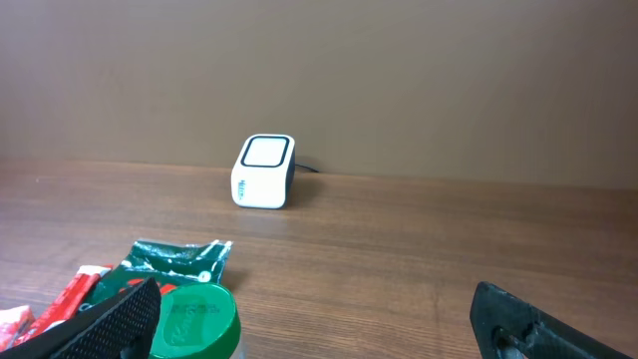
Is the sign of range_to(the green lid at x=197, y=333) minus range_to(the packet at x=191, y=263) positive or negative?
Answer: negative
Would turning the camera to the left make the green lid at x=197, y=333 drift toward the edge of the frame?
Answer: no
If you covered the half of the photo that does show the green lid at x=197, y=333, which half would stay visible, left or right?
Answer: right
